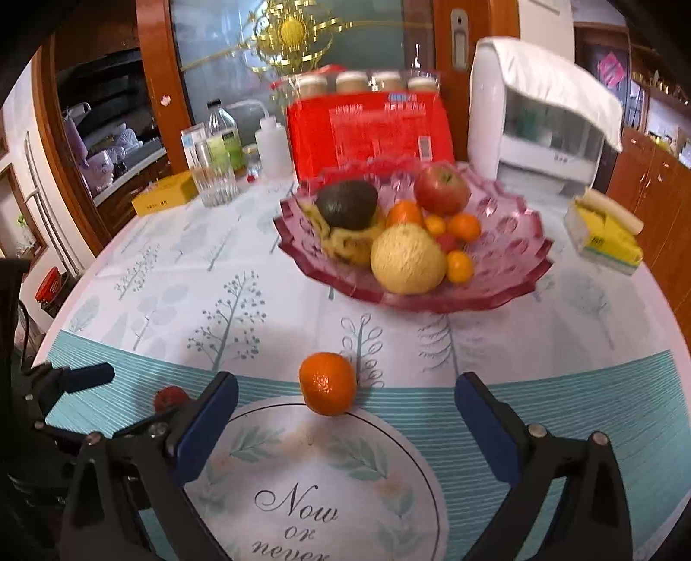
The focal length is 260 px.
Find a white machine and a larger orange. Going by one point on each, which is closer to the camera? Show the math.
White machine: pixel (538, 150), depth ~ 28.5 cm
Larger orange: pixel (327, 376), depth ~ 15.9 cm
Comparison: 15.9 < 28.5
Answer: larger orange
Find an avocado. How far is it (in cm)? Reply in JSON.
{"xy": [346, 205], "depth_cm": 23.9}
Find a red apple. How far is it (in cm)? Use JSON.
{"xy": [442, 191], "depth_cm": 25.5}
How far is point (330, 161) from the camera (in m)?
0.373
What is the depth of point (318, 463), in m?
0.155
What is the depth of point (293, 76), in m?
0.317
